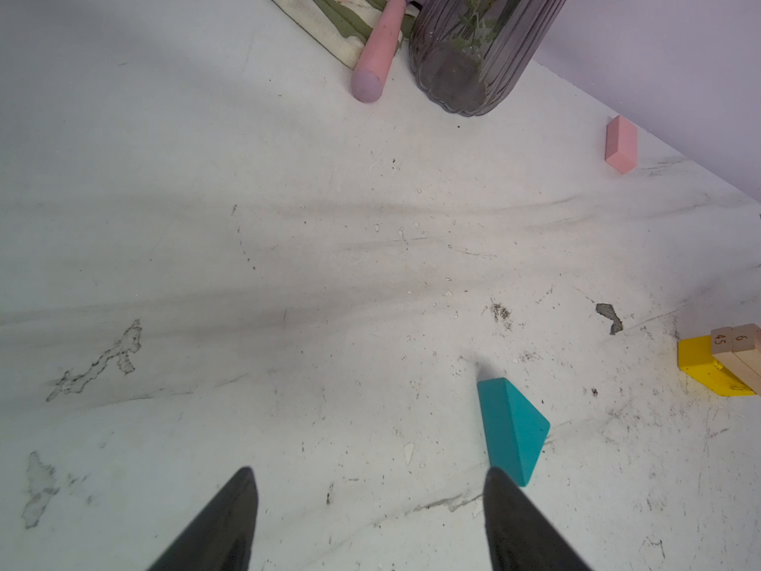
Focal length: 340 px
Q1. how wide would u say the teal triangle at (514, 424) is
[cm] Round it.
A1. It's about 4 cm across.

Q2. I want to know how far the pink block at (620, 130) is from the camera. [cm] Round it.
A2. About 38 cm from the camera.

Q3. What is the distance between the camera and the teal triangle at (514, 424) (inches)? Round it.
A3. Close to 8 in.

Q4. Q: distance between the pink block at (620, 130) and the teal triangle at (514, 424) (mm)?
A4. It's about 360 mm.

